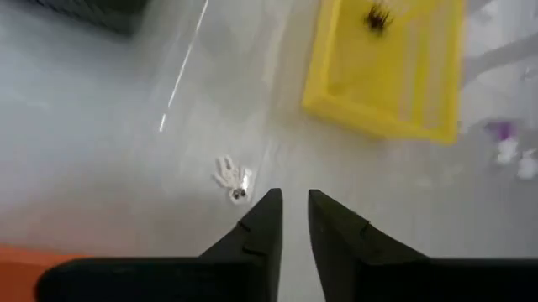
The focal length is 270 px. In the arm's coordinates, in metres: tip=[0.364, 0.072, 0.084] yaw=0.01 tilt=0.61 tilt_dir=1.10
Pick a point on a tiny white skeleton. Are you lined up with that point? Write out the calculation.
Tiny white skeleton: pixel (232, 176)
Going straight down, the gripper lands at: (246, 203)
Gap right in the picture: about -0.011 m
Gap up in the picture: about 0.019 m
Picture right, in the arm's axes = (cos(yaw), sin(yaw)) = (cos(0.01), sin(0.01)) = (1.000, 0.010)
Picture up, in the arm's axes = (-sin(yaw), cos(yaw)) = (-0.010, 1.000)
Move = gap right * picture right + gap up * picture up = -0.011 * (1.000, 0.010) + 0.019 * (-0.010, 1.000) = (-0.011, 0.019) m
Target = tip + move = (0.364, 0.072) + (-0.011, 0.019) = (0.353, 0.091) m
Distance to move = sqrt((-0.011)^2 + 0.019^2) = 0.022 m
Lined up (within 0.02 m)? 0.022 >= 0.02, so no
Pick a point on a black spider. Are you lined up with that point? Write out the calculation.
Black spider: pixel (378, 21)
Going straight down, the gripper lands at: (246, 203)
Gap right in the picture: about 0.122 m
Gap up in the picture: about 0.168 m
Picture right, in the arm's axes = (cos(yaw), sin(yaw)) = (cos(0.01), sin(0.01)) = (1.000, 0.010)
Picture up, in the arm's axes = (-sin(yaw), cos(yaw)) = (-0.010, 1.000)
Move = gap right * picture right + gap up * picture up = 0.122 * (1.000, 0.010) + 0.168 * (-0.010, 1.000) = (0.120, 0.169) m
Target = tip + move = (0.364, 0.072) + (0.120, 0.169) = (0.484, 0.241) m
Distance to move = sqrt(0.120^2 + 0.169^2) = 0.207 m
Lined up (within 0.02 m)? 0.207 >= 0.02, so no
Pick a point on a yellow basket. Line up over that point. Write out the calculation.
Yellow basket: pixel (382, 88)
Going straight down, the gripper lands at: (246, 203)
Gap right in the picture: about 0.122 m
Gap up in the picture: about 0.102 m
Picture right, in the arm's axes = (cos(yaw), sin(yaw)) = (cos(0.01), sin(0.01)) = (1.000, 0.010)
Picture up, in the arm's axes = (-sin(yaw), cos(yaw)) = (-0.010, 1.000)
Move = gap right * picture right + gap up * picture up = 0.122 * (1.000, 0.010) + 0.102 * (-0.010, 1.000) = (0.121, 0.103) m
Target = tip + move = (0.364, 0.072) + (0.121, 0.103) = (0.485, 0.175) m
Distance to move = sqrt(0.121^2 + 0.103^2) = 0.159 m
Lined up already (within 0.02 m)? 0.159 >= 0.02, so no
